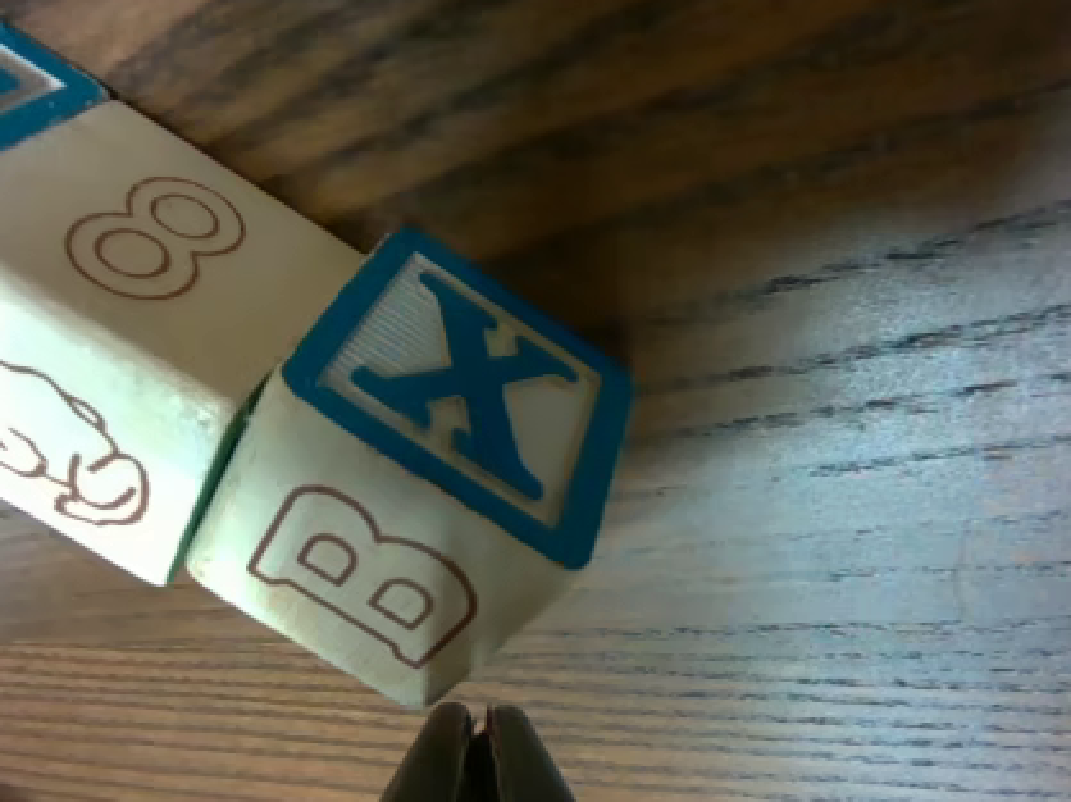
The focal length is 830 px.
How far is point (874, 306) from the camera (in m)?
0.078
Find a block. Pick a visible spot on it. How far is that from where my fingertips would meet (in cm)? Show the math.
Where the fingertips would meet: pixel (472, 750), depth ≈ 9.5 cm
Block: pixel (398, 526), depth ≈ 7.1 cm
Forward = object depth − fingertip depth = 7.1 − 9.5 = -2.4 cm
Right of the fingertips ≈ -0.6 cm
Down from the fingertips ≈ -2.8 cm
Straight-line distance = √(forward² + right² + down²) = √((-2.4)² + (-0.6)² + (-2.8)²) = 3.7 cm
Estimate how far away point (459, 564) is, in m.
0.072
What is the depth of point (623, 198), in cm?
7.9
